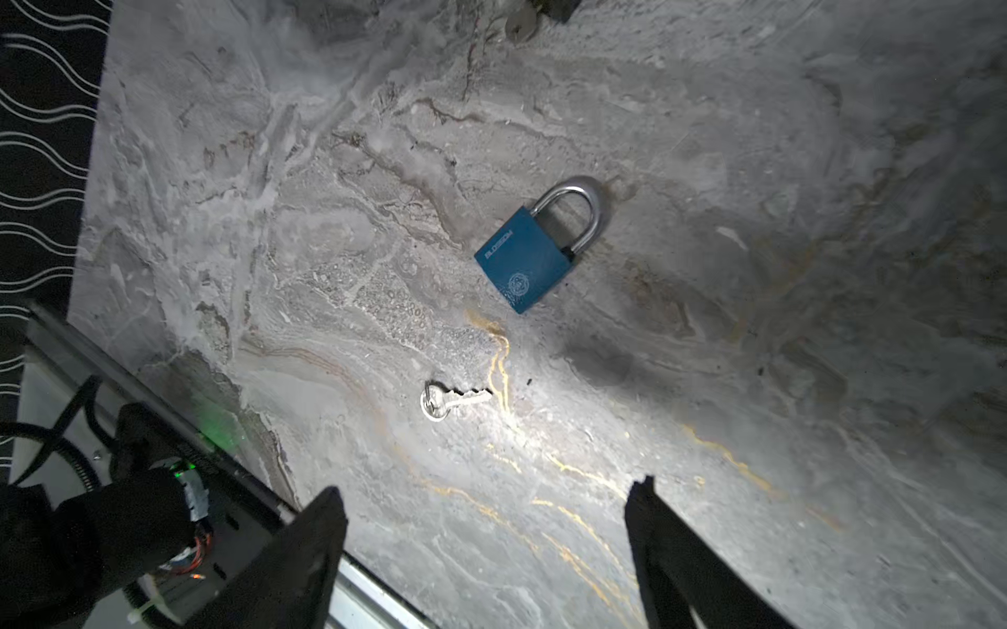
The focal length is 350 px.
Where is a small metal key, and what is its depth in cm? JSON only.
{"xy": [438, 400], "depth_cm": 20.1}
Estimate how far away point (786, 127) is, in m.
0.14
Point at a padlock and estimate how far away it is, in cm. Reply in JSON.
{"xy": [522, 260], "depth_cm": 16.8}
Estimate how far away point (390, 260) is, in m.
0.21
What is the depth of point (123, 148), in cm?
31.3
